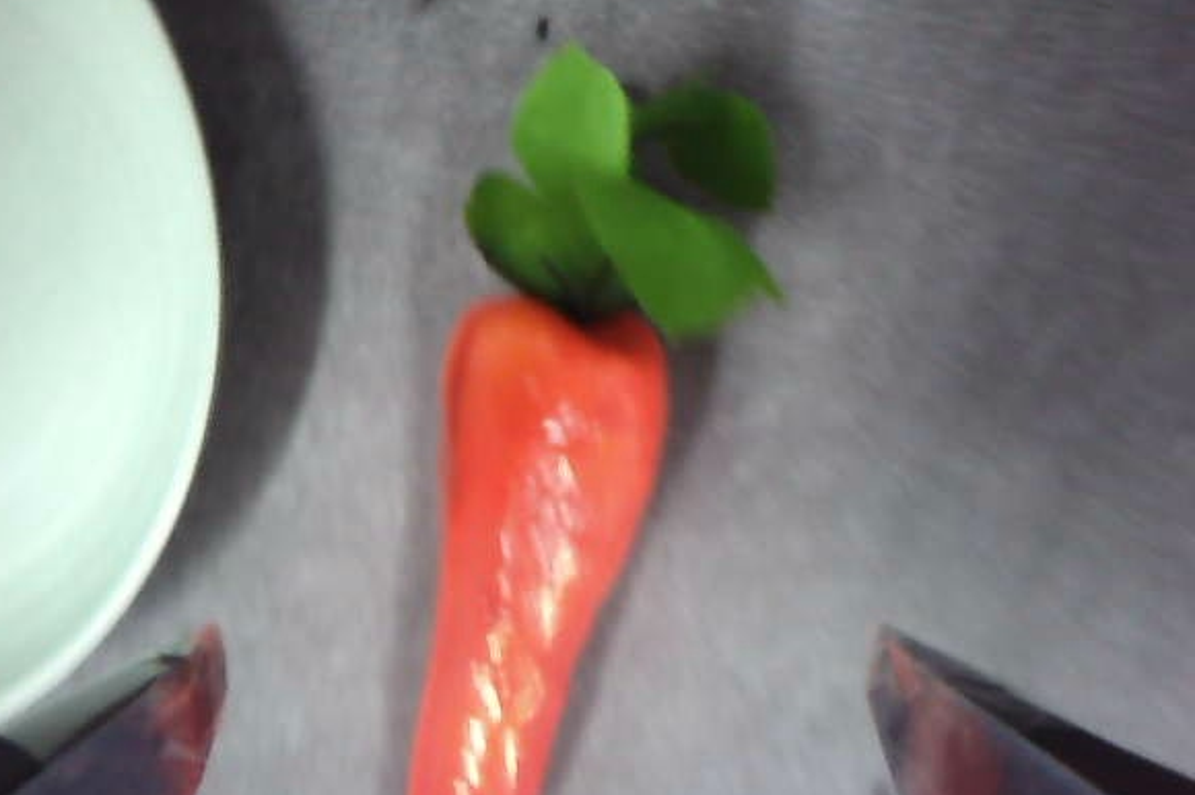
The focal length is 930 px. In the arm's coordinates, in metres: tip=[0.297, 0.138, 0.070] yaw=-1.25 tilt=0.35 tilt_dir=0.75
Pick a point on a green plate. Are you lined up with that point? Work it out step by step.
Green plate: at (21, 353)
Where the gripper would land: (579, 606)
Offset right in the picture ≈ -0.130 m
Offset up in the picture ≈ 0.046 m
Picture right, in the arm's axes = (cos(yaw), sin(yaw)) = (cos(-1.25), sin(-1.25)) = (0.315, -0.949)
Picture up, in the arm's axes = (-sin(yaw), cos(yaw)) = (0.949, 0.315)
Move = offset right · picture right + offset up · picture up = -0.130 · (0.315, -0.949) + 0.046 · (0.949, 0.315) = (0.003, 0.138) m
New position = tip + move = (0.297, 0.138) + (0.003, 0.138) = (0.300, 0.276) m
Distance to move = √(0.003² + 0.138²) = 0.138 m
Lined up (within 0.02 m)? 0.138 ≥ 0.02, so no
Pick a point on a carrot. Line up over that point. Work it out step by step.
Carrot: at (536, 536)
Where the gripper would land: (579, 606)
Offset right in the picture ≈ -0.007 m
Offset up in the picture ≈ 0.013 m
Picture right, in the arm's axes = (cos(yaw), sin(yaw)) = (cos(-1.25), sin(-1.25)) = (0.315, -0.949)
Picture up, in the arm's axes = (-sin(yaw), cos(yaw)) = (0.949, 0.315)
Move = offset right · picture right + offset up · picture up = -0.007 · (0.315, -0.949) + 0.013 · (0.949, 0.315) = (0.010, 0.011) m
New position = tip + move = (0.297, 0.138) + (0.010, 0.011) = (0.307, 0.149) m
Distance to move = √(0.010² + 0.011²) = 0.015 m
Lined up before moving (within 0.02 m)? 0.015 < 0.02, so yes
